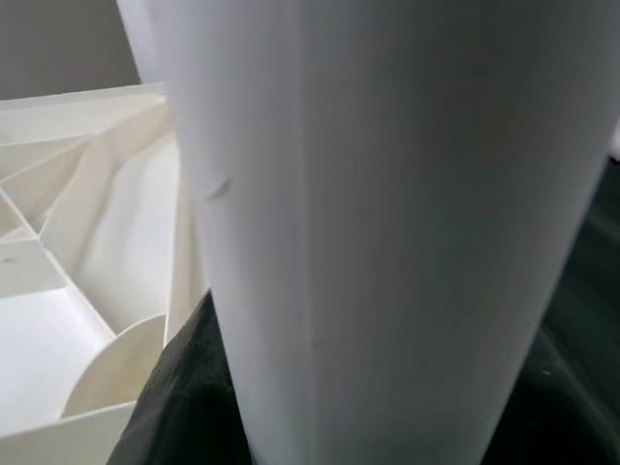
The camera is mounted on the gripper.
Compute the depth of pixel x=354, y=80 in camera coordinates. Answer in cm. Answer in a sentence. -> Relative to the camera, pixel x=354, y=80 sits at a depth of 4 centimetres.
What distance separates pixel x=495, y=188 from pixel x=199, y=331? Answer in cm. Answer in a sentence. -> In the real scene, pixel x=495, y=188 and pixel x=199, y=331 are separated by 5 centimetres, point to point.
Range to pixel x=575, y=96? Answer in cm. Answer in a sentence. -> From the lens, pixel x=575, y=96 is about 5 centimetres away.
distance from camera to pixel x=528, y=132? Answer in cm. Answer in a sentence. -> In this image, the depth of pixel x=528, y=132 is roughly 5 centimetres.
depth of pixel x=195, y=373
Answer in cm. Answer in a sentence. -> Measured from the camera, pixel x=195, y=373 is 6 centimetres away.
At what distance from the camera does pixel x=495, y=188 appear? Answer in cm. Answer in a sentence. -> The depth at pixel x=495, y=188 is 5 centimetres.
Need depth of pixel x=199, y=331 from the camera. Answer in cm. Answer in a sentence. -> Pixel x=199, y=331 lies at roughly 7 centimetres from the camera.
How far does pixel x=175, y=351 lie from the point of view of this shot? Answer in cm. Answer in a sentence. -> The depth of pixel x=175, y=351 is 6 centimetres.
